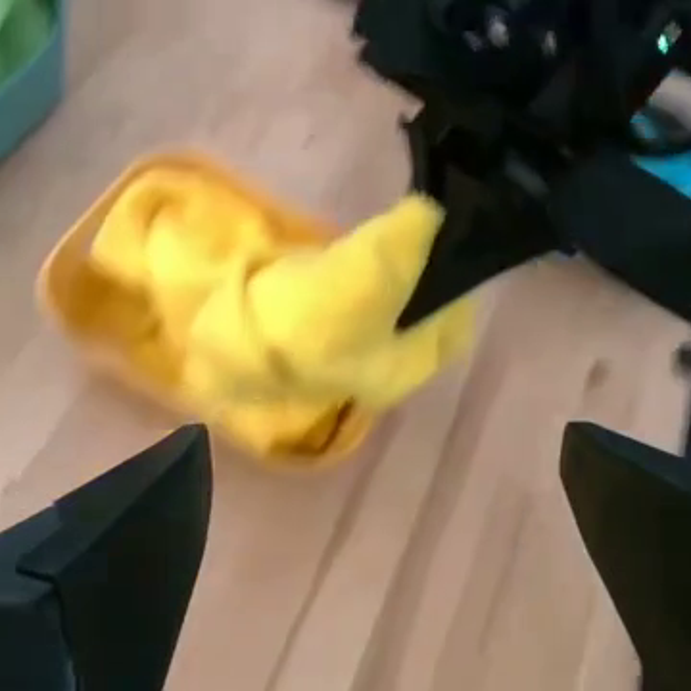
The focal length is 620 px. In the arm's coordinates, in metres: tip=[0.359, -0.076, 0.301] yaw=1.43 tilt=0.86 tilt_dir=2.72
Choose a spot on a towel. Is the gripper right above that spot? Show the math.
Towel: at (286, 309)
Where the gripper would land: (191, 602)
Offset right in the image ≈ 0.005 m
Offset up in the image ≈ 0.090 m
Image right, in the arm's axes = (cos(yaw), sin(yaw)) = (cos(1.43), sin(1.43)) = (0.140, 0.990)
Image up, in the arm's axes = (-sin(yaw), cos(yaw)) = (-0.990, 0.140)
Move = offset right × image right + offset up × image up = 0.005 × (0.140, 0.990) + 0.090 × (-0.990, 0.140) = (-0.088, 0.018) m
Goal = tip + move = (0.359, -0.076) + (-0.088, 0.018) = (0.271, -0.058) m
Length of the move = √((-0.088)² + 0.018²) = 0.090 m
Lined up (within 0.02 m)? 0.090 ≥ 0.02, so no
